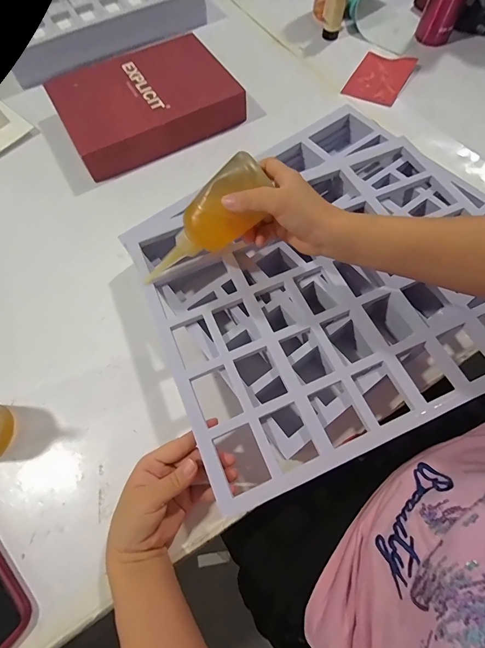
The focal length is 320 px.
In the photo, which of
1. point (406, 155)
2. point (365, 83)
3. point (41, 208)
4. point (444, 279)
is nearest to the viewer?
point (444, 279)

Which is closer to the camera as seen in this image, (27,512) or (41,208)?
(27,512)

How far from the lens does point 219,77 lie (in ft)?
1.89

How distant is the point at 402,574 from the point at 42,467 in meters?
0.38

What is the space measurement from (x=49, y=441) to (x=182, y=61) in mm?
665

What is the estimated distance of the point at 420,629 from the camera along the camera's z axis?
0.21 metres

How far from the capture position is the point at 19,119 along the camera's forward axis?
62.0 cm

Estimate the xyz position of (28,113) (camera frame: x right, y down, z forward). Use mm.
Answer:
(-415, -408, 629)

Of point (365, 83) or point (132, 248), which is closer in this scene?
point (132, 248)

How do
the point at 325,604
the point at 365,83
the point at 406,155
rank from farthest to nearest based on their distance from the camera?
1. the point at 365,83
2. the point at 406,155
3. the point at 325,604

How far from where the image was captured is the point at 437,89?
1.986ft

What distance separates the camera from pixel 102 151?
52.4 centimetres

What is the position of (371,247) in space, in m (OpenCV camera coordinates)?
(0.122, -0.072, 0.306)

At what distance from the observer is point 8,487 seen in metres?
0.36

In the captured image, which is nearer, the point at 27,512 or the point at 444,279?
the point at 444,279

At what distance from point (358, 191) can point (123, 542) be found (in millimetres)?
481

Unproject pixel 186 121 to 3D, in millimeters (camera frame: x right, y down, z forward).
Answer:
(-95, -344, 552)

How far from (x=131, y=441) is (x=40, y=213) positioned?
415 mm

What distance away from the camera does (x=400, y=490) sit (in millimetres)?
344

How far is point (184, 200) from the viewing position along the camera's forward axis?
0.46 metres

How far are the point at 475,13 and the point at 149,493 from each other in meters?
1.01

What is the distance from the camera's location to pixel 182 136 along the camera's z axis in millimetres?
565

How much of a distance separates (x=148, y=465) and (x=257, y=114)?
0.64 m
